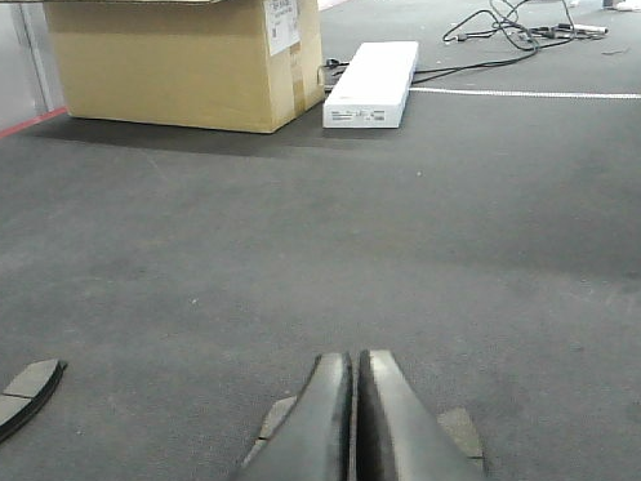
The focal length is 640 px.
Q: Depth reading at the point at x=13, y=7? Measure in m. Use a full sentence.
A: The camera sees the point at x=13, y=7 at a depth of 1.32 m.
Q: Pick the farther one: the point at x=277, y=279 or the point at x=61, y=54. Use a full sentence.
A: Measured from the camera, the farther of the point at x=277, y=279 and the point at x=61, y=54 is the point at x=61, y=54.
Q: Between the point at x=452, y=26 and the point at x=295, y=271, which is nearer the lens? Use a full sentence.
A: When the point at x=295, y=271 and the point at x=452, y=26 are compared by distance to the camera, the closer is the point at x=295, y=271.
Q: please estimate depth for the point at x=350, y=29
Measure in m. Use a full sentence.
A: The point at x=350, y=29 has a depth from the camera of 2.28 m.
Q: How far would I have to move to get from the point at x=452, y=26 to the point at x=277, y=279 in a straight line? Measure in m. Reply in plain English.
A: Straight-line distance, the point at x=452, y=26 to the point at x=277, y=279: 1.70 m.
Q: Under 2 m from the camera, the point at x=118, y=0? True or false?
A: true
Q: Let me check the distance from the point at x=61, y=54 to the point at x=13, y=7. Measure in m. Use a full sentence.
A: The distance separating the point at x=61, y=54 and the point at x=13, y=7 is roughly 0.18 m.
